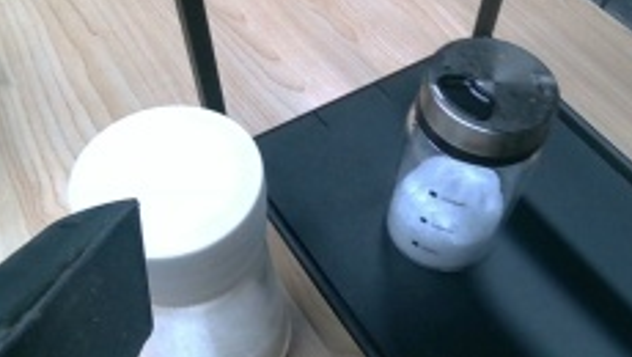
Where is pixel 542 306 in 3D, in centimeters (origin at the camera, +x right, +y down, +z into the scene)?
(11.4, 6.4, 29.1)

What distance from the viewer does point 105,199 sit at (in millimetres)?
174

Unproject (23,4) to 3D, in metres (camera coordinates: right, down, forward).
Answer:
(-0.211, -0.127, 0.448)

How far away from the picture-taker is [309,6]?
0.447 metres

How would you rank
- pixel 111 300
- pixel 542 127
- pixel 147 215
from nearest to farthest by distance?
pixel 111 300
pixel 147 215
pixel 542 127

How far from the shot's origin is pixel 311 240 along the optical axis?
1.028ft

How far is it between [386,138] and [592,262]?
0.133 metres

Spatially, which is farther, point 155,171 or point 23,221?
point 23,221

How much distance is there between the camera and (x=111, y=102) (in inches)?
15.34

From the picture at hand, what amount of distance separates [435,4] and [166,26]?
0.199m

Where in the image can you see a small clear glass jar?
(465, 160)

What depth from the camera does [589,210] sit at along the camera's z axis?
32.7 cm

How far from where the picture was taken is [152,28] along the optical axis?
43.1 centimetres

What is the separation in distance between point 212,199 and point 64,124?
0.244 metres

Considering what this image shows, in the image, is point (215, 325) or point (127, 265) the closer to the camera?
point (127, 265)

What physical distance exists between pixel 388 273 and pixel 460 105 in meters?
0.110

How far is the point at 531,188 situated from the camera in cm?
33.5

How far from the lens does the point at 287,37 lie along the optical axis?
426 millimetres
